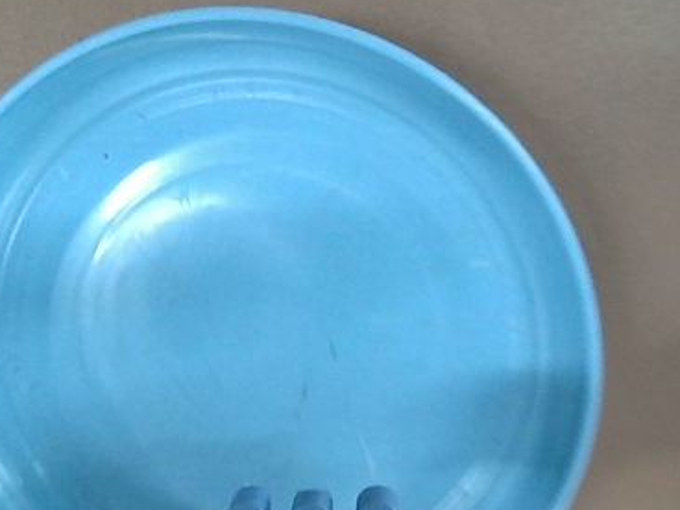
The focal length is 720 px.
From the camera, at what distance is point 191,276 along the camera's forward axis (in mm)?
222

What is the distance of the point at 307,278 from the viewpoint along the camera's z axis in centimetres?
21.8

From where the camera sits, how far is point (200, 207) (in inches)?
8.57

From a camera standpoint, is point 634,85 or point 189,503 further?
point 189,503

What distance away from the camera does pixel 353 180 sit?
0.691 ft

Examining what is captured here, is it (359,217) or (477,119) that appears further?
(359,217)

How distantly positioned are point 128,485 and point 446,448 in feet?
0.345

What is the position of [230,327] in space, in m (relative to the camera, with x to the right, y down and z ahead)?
(-0.034, 0.023, 0.223)

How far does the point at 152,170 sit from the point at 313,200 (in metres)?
0.049

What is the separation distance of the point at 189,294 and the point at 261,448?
54 millimetres

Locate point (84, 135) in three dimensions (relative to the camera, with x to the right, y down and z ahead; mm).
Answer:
(-74, -34, 211)

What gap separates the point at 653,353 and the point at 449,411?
0.065m

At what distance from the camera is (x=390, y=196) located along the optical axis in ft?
0.689

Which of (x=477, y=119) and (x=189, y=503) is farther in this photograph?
(x=189, y=503)

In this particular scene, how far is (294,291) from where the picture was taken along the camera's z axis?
8.61 inches

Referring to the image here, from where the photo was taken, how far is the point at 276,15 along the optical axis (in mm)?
182

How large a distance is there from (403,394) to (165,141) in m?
0.104

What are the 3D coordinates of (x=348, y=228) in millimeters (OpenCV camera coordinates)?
(3, -8, 214)

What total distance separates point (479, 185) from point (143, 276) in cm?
10.6

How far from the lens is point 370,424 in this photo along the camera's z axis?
22.3 cm

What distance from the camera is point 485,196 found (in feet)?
0.656
